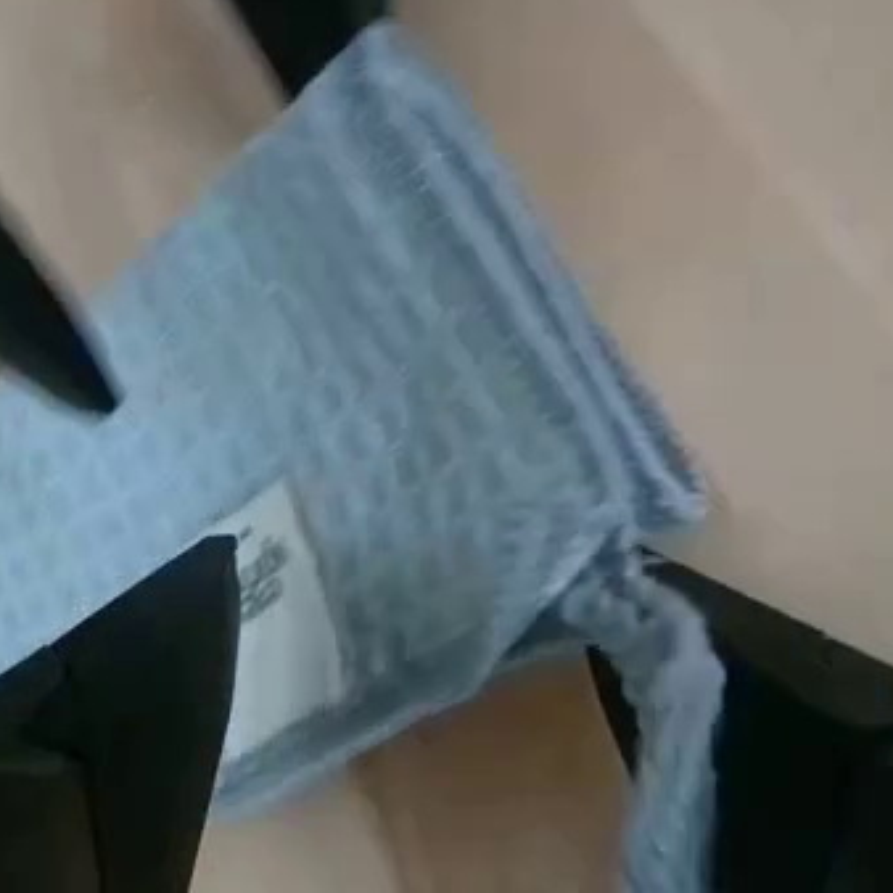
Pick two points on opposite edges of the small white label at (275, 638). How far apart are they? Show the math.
Real span ≈ 3.5 cm
Opposite edges: (260, 495), (285, 728)
Span in pixels = √((285 − 260)² + (728 − 495)²) = 234 px
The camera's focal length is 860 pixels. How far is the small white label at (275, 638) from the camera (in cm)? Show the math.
Depth = focal length × real span ÷ span in pixels = 860 × 3.5 ÷ 234 = 12.9 cm
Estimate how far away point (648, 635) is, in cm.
8.6
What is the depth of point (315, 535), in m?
0.13
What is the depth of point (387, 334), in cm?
12.6
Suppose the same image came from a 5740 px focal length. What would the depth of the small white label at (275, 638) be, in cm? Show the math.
Depth = focal length × real span ÷ span in pixels = 5740 × 3.5 ÷ 234 = 85.9 cm
